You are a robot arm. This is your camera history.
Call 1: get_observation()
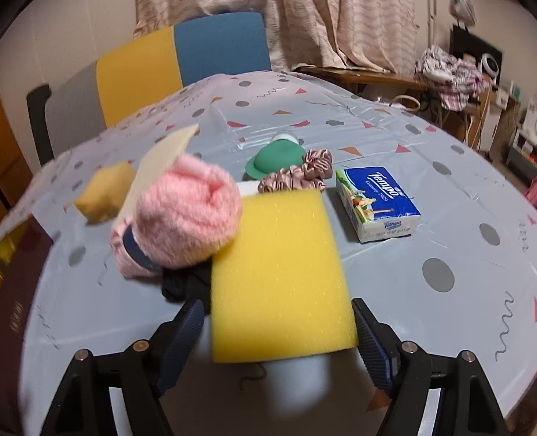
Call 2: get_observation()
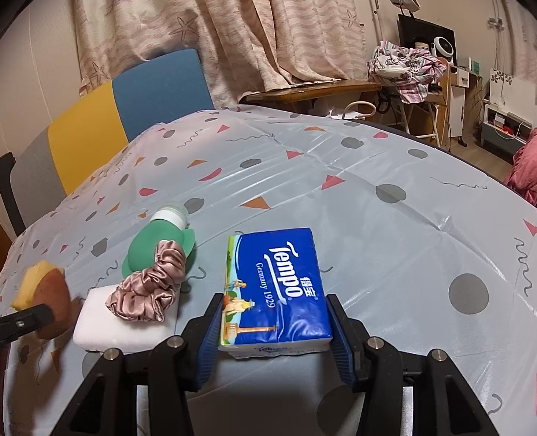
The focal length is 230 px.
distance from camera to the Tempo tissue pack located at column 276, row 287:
11 centimetres.
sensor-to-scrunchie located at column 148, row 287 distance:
12 centimetres.
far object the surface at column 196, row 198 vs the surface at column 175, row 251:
The surface at column 196, row 198.
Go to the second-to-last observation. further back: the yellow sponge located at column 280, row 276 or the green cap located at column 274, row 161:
The green cap.
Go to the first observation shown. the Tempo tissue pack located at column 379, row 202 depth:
16 centimetres.
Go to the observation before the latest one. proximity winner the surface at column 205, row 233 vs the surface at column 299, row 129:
The surface at column 205, row 233.
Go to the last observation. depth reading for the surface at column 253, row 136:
38 centimetres.
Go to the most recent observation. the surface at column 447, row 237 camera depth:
14 centimetres.
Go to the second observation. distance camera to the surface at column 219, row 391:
9 centimetres.
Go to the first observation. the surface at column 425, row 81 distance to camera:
98 centimetres.
